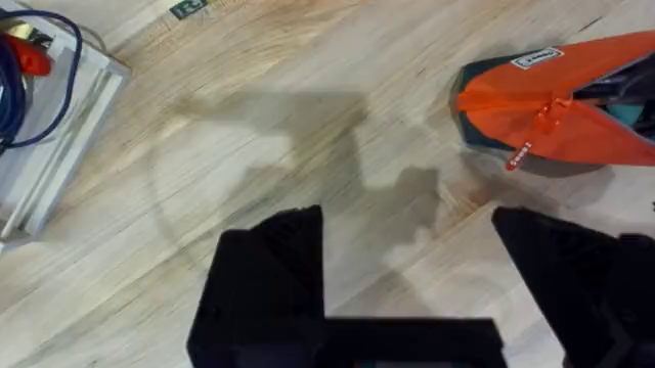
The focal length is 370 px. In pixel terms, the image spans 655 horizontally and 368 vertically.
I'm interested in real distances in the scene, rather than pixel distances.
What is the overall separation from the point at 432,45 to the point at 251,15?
0.172 m

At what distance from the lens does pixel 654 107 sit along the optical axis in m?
0.354

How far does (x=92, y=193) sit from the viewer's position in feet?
1.128

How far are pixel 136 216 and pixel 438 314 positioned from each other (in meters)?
0.312

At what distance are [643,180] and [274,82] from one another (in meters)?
0.390

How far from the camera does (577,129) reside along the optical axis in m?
0.288

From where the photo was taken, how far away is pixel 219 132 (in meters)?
0.348

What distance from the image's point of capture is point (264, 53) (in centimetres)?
34.5

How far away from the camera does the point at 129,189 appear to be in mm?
346

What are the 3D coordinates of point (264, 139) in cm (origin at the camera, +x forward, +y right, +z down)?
(35.2, -5.7, -4.6)

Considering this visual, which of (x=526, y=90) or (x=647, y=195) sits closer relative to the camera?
(x=526, y=90)

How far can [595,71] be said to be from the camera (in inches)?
10.71

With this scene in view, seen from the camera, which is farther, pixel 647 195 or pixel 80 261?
pixel 647 195

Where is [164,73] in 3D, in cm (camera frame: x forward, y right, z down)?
(33.9, -14.6, -10.4)

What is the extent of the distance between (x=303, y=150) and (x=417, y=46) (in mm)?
147

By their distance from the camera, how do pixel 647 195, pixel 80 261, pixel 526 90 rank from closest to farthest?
pixel 526 90
pixel 80 261
pixel 647 195

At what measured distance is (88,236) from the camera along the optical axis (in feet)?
1.138
